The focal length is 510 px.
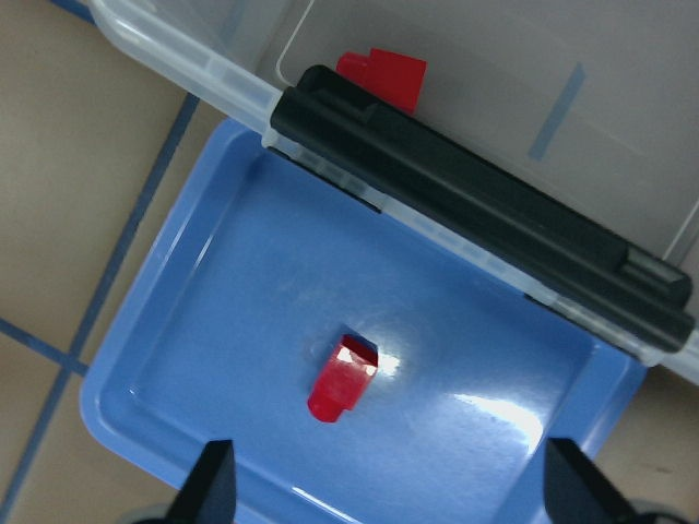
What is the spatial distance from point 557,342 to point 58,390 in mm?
380

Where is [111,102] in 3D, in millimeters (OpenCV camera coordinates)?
(-179, -118, 373)

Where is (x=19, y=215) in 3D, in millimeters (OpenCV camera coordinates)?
(-255, -35, 383)

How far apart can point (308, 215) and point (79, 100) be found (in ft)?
0.627

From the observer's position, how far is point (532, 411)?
374 millimetres

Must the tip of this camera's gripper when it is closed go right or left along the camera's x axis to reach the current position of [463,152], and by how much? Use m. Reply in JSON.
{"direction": "right", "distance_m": 0.032}

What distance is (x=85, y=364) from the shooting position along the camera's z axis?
0.388 m

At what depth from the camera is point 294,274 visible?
0.376 meters

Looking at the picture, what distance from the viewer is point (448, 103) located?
1.179ft

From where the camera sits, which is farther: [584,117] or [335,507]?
[335,507]

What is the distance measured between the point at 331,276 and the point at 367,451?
0.135 meters

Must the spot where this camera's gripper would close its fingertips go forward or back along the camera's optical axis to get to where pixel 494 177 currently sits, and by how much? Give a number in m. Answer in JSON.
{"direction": "forward", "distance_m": 0.041}

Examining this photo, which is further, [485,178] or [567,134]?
[567,134]

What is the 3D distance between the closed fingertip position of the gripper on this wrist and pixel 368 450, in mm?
236

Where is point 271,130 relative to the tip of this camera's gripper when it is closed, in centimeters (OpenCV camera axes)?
(-4.5, -11.0, 4.0)

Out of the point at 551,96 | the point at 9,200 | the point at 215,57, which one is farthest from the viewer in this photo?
the point at 9,200

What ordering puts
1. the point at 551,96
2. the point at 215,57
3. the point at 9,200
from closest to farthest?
the point at 215,57
the point at 551,96
the point at 9,200

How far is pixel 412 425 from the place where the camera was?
0.379 meters

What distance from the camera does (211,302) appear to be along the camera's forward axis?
379 mm

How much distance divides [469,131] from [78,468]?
0.393 metres

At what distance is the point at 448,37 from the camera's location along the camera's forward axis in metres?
0.357

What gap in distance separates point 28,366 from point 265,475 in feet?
0.663

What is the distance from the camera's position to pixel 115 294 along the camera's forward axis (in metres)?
0.383

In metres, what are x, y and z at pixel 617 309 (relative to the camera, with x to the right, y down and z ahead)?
(0.101, 0.018, 0.193)

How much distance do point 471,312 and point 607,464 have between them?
6.02 inches

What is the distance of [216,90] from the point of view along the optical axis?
0.201 metres
